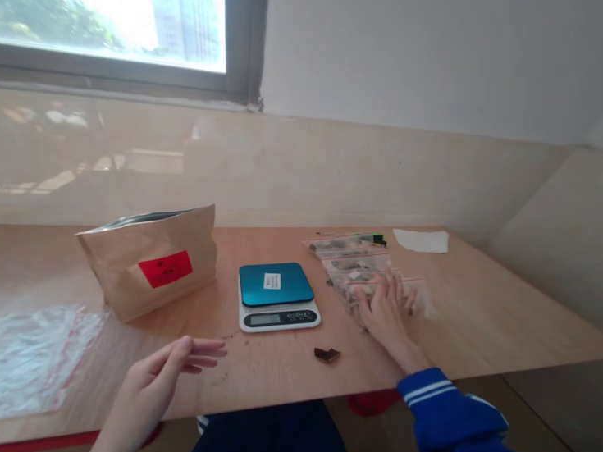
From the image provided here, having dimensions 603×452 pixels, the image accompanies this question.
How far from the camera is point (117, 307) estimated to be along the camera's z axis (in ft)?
1.266

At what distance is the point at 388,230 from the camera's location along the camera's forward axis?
792 millimetres

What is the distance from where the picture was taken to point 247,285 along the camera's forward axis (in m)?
0.478

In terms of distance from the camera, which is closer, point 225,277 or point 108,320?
point 108,320

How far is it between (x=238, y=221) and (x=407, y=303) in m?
0.446

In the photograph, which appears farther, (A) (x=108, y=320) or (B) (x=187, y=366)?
(A) (x=108, y=320)

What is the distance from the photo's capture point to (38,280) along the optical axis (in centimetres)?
45.7

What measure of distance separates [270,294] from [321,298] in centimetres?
10.5

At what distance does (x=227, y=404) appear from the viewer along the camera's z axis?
307 mm

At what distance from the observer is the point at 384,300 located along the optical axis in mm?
410

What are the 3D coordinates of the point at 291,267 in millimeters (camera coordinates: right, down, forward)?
(-20, 116, 539)

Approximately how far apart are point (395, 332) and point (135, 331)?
385 mm

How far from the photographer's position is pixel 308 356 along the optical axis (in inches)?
14.96

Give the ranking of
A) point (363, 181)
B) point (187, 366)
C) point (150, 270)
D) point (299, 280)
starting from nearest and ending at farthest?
point (187, 366) → point (150, 270) → point (299, 280) → point (363, 181)

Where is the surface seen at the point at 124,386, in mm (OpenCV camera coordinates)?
(-159, 192, 228)

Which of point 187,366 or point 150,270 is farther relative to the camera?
point 150,270

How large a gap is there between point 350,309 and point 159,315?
32.4cm

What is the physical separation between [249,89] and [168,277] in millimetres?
497

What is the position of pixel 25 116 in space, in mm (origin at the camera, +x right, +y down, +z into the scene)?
(-2162, -1145, 2032)

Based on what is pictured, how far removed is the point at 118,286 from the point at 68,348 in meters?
0.122

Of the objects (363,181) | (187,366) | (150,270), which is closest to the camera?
(187,366)

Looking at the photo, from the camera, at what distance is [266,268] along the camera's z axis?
1.737 feet

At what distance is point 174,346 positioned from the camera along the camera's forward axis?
0.854ft
